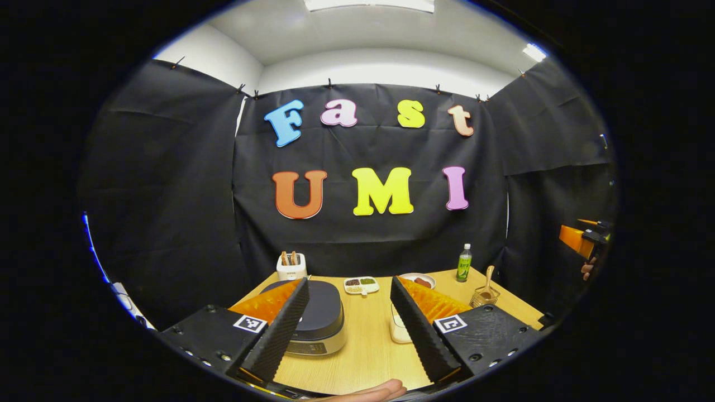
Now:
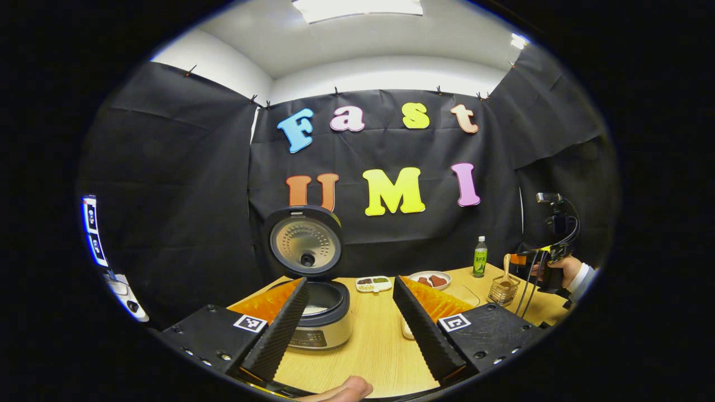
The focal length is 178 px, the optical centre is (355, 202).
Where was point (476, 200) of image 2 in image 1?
[464, 204]
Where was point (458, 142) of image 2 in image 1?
[452, 144]
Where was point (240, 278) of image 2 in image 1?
[228, 277]
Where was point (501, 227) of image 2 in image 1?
[487, 231]
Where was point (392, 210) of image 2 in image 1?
[380, 210]
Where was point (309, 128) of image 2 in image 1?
[298, 121]
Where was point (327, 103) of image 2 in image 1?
[319, 95]
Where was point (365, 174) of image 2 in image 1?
[355, 172]
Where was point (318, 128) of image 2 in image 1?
[308, 121]
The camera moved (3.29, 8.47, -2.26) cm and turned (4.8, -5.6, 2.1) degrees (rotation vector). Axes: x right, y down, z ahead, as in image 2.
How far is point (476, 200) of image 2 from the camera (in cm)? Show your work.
Match in image 1: (464, 204)
Lens distortion: too large to triangulate
Estimated depth ~ 99.1 cm
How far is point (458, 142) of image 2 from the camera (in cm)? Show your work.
Match in image 1: (452, 144)
Lens distortion: too large to triangulate
Estimated depth ~ 106.4 cm
